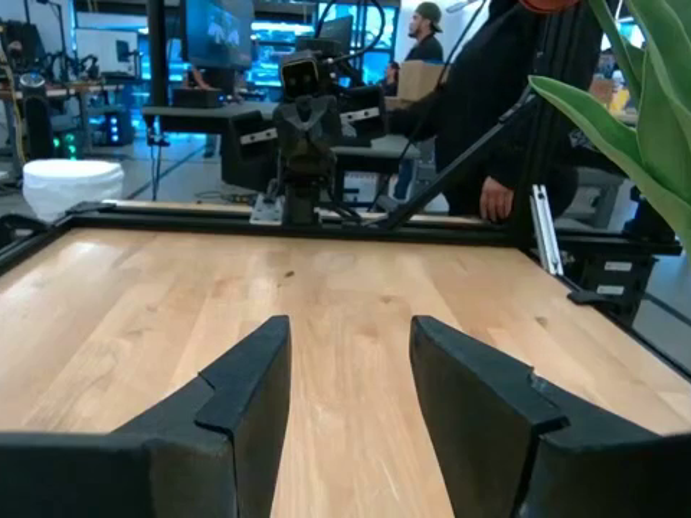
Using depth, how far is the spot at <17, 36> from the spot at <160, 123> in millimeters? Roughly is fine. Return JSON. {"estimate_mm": 3791}
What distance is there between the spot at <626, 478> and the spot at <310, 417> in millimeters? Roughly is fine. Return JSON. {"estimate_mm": 330}
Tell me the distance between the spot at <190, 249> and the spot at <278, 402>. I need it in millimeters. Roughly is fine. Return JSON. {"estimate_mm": 626}
